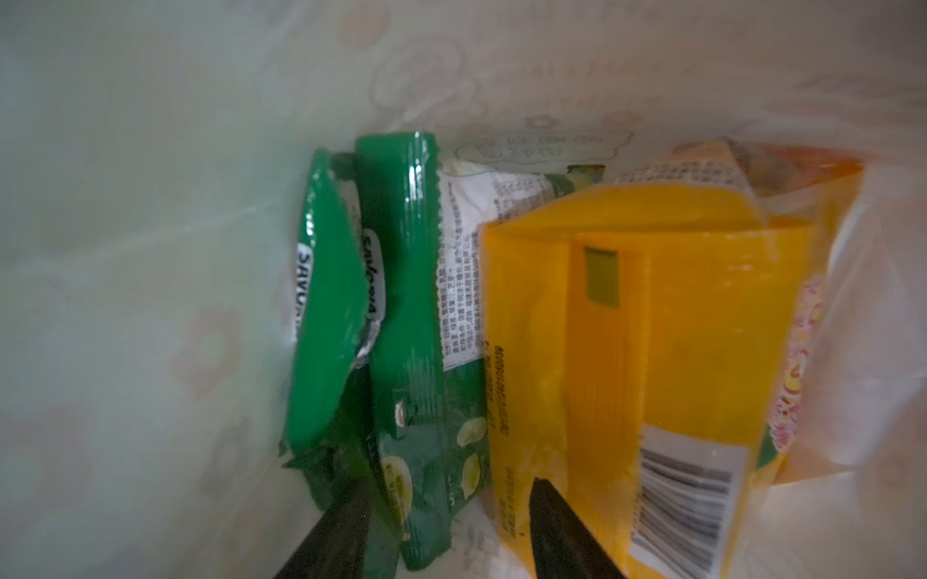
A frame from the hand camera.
Operator: If I nudge the yellow packet seen at [677, 325] away from the green packet seen at [406, 325], which way does it travel in the photo, right or left?
Robot: right
Operator: Sliding the yellow packet seen at [677, 325] straight sideways out of the frame, which way is the longer trip, right or left?
Robot: left
